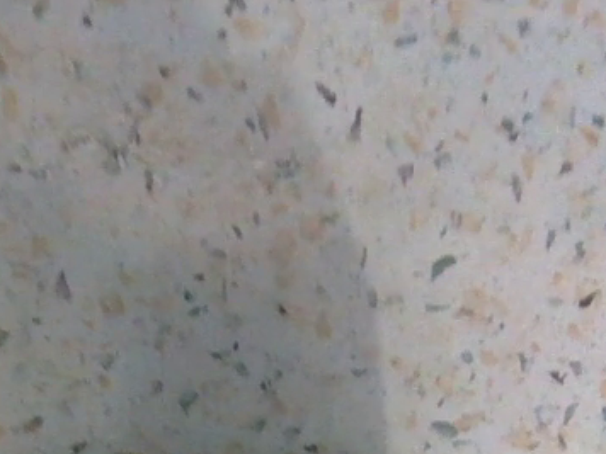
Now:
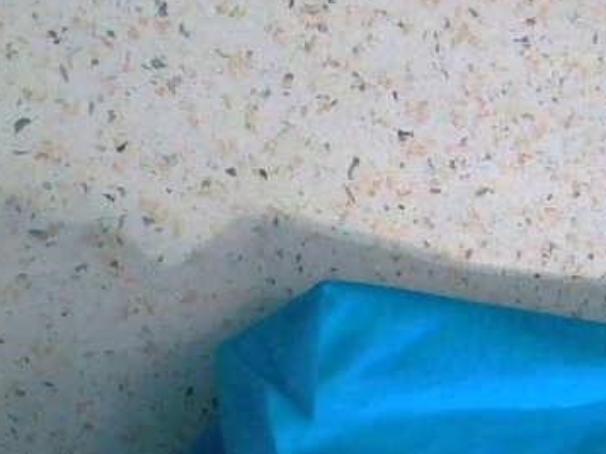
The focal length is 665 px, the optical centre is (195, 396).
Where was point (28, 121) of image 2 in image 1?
[452, 261]
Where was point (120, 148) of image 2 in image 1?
[584, 302]
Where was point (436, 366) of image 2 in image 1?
out of view
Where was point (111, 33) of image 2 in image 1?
[599, 120]
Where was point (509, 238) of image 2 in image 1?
out of view
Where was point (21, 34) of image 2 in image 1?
[460, 128]
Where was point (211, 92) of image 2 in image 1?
out of view
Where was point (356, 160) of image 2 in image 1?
out of view
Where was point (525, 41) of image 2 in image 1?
out of view
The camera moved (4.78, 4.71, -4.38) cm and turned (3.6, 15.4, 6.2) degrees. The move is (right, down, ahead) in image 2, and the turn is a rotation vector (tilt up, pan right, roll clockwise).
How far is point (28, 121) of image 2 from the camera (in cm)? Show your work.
In image 1: (452, 261)
Lens distortion: small
With the camera's turn undone = (452, 261) rotated by (-3.6, -15.4, -6.2) degrees = (248, 295)
Disparity in x = 248 − 28 = 220 px
Pixels from centre = 248 − 195 = 53 px
Depth = (focal length × move right − pixels from centre × move ahead) ÷ disparity = (665 × 4.78 − 53 × (-4.38)) ÷ 220 = (3178.7 − (-232.14)) ÷ 220 = 3410.84 ÷ 220 = 15.5 cm
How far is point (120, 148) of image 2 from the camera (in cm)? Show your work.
In image 1: (584, 302)
Lens distortion: small
With the camera's turn undone = (584, 302) rotated by (-3.6, -15.4, -6.2) degrees = (362, 324)
Disparity in x = 362 − 120 = 242 px
Pixels from centre = 362 − 195 = 167 px
Depth = (focal length × move right − pixels from centre × move ahead) ÷ disparity = (665 × 4.78 − 167 × (-4.38)) ÷ 242 = (3178.7 − (-731.46)) ÷ 242 = 3910.16 ÷ 242 = 16.2 cm
